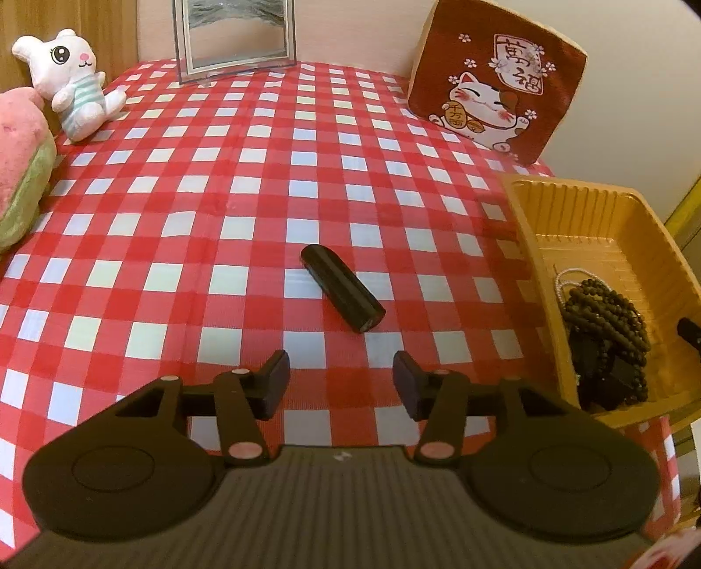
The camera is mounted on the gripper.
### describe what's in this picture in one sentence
a black two-fingered gripper faces a dark cylinder on a checked surface, with plush toys on the left, a framed item and a cat-print item at the back, and a tray holding beads on the right.

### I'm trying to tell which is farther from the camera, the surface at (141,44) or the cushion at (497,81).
the surface at (141,44)

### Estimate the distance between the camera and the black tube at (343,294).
8.5 inches

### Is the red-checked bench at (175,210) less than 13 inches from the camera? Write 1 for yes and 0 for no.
1

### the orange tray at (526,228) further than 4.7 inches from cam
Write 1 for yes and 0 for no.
1

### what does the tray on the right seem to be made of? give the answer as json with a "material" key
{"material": "plastic"}

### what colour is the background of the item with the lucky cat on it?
dark red

